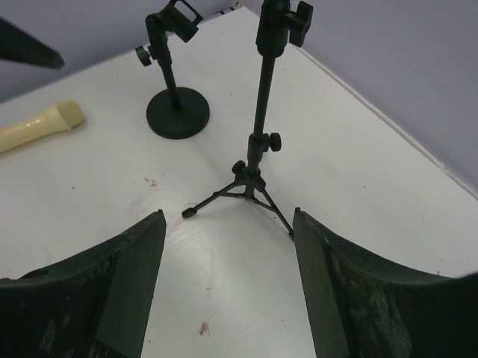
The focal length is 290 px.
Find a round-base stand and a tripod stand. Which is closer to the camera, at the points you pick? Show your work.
Round-base stand: at (169, 123), depth ≈ 51.5 cm
Tripod stand: at (279, 20), depth ≈ 19.4 cm
Compare the depths: 19.4 < 51.5
Answer: tripod stand
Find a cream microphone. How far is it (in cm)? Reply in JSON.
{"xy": [62, 115], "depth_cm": 48.4}
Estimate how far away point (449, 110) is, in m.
0.47
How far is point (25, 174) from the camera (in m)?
0.47
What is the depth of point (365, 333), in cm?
6.7
